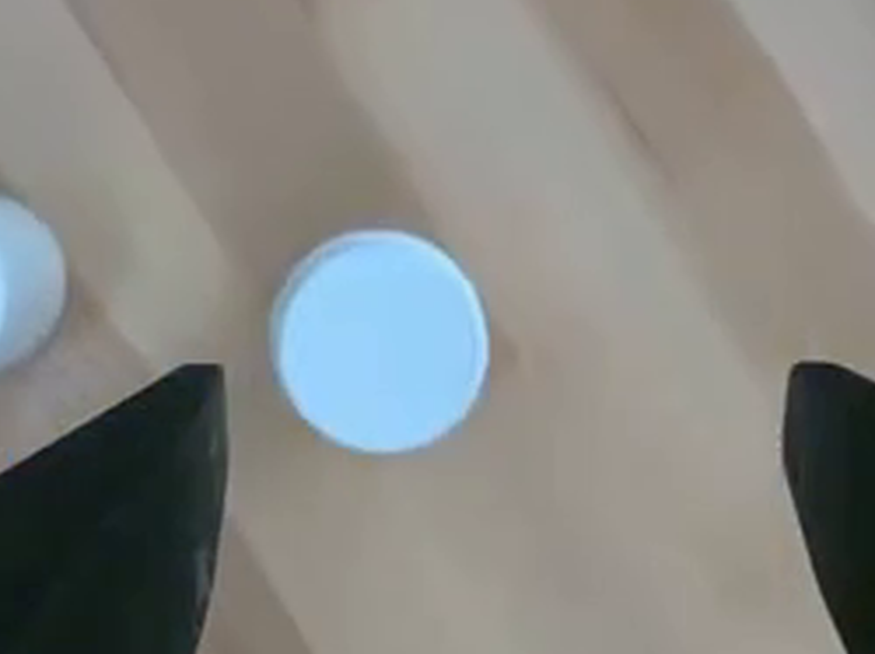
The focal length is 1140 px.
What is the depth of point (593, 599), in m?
0.268
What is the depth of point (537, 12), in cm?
26.7
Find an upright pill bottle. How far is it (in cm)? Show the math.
Location: (379, 340)
Edge pixels: (379, 232), (379, 452)
Size in the image = 452 - 232 = 220 px
Real size ~ 3.7 cm
Depth = focal length * real size / size in the image = 1140 * 3.7 / 220 = 19.2 cm
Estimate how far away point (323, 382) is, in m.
0.190
